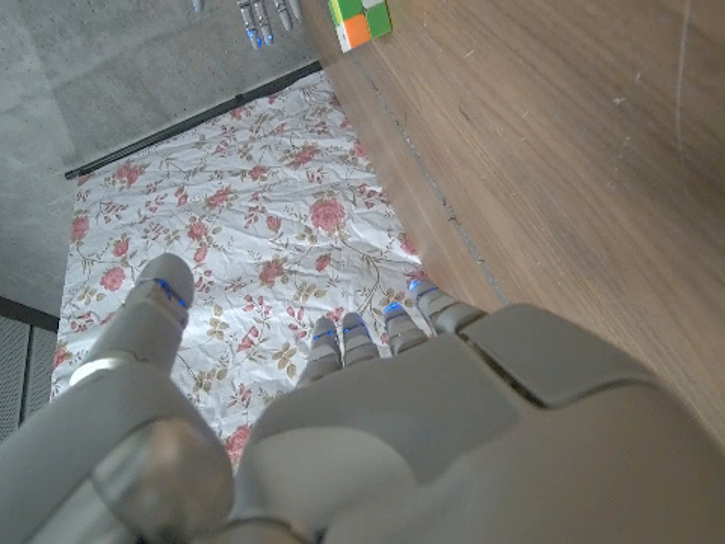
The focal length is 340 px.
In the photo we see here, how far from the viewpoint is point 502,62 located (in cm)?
21.9

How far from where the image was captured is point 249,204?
827mm

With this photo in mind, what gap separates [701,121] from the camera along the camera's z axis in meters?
0.127

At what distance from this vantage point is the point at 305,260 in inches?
29.01

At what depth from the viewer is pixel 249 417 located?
0.574 m

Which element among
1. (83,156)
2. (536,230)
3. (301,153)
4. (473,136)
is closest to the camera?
(536,230)

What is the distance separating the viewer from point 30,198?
1083 mm

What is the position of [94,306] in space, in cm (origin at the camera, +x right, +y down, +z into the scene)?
(-64.2, 7.5, 78.3)

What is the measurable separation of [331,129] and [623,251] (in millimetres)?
824

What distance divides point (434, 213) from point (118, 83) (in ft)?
3.297

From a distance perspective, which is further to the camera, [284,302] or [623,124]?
[284,302]

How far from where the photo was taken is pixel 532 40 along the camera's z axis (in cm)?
18.8

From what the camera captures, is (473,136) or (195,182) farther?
(195,182)

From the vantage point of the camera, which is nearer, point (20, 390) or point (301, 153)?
point (301, 153)

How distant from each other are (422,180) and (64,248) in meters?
1.448

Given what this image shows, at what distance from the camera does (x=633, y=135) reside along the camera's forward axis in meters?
0.153

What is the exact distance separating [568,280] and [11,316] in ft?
6.230

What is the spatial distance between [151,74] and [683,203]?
47.12 inches

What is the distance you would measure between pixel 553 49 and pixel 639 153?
0.214ft

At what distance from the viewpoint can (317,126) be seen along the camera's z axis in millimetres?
915

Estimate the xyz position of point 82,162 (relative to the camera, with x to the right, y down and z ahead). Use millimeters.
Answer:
(-899, -322, 1058)

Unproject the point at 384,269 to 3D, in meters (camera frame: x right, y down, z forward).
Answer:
(0.043, -0.003, 0.688)

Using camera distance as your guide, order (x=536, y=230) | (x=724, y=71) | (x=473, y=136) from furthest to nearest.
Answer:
1. (x=473, y=136)
2. (x=536, y=230)
3. (x=724, y=71)
